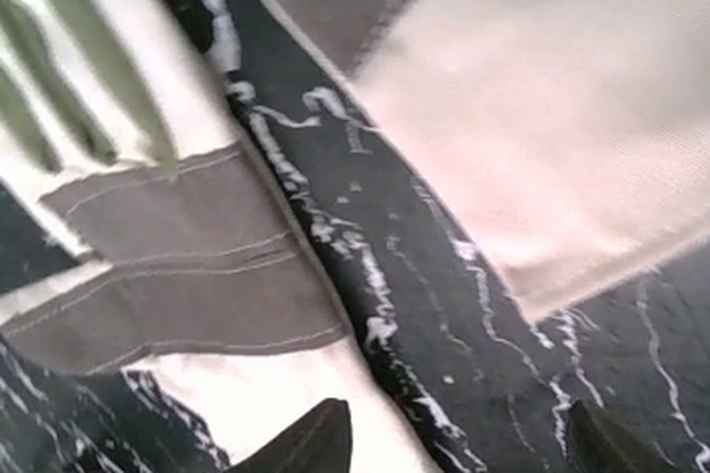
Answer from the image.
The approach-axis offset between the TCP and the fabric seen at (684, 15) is seven centimetres.
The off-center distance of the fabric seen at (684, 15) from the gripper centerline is five centimetres right.
